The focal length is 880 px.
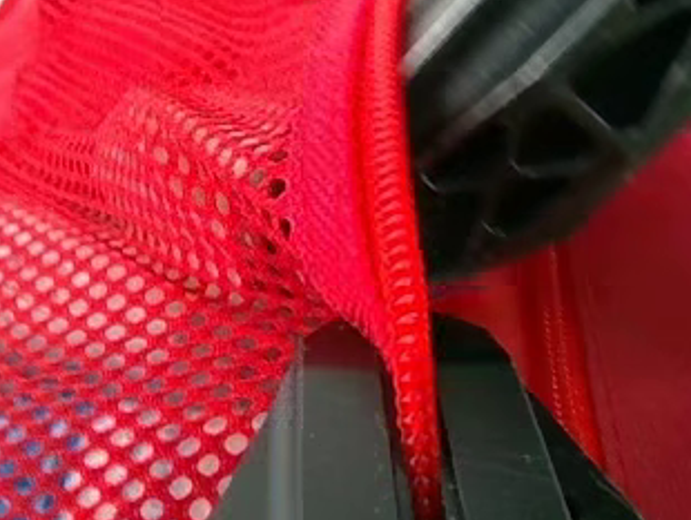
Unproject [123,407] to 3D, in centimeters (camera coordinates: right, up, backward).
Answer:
(-2.8, -1.9, -11.1)

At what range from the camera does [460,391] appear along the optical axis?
0.231 feet

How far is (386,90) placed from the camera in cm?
8.4

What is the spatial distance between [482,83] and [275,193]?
0.129ft

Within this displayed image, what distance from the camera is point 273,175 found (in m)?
0.115

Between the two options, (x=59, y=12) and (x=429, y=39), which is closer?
(x=429, y=39)

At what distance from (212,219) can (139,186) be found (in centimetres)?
2.1

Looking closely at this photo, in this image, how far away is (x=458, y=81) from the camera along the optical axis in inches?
3.25

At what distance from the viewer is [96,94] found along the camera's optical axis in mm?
177

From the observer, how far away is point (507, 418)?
0.068 m

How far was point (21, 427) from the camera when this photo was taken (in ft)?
0.374

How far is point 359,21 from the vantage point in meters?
0.093

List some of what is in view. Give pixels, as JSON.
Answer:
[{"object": "mesh pocket", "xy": [39, 387]}]

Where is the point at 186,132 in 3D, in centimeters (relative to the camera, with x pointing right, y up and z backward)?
(-2.5, 2.0, -13.7)

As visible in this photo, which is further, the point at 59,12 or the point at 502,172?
the point at 59,12

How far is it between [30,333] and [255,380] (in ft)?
0.133

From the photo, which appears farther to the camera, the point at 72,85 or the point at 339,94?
the point at 72,85
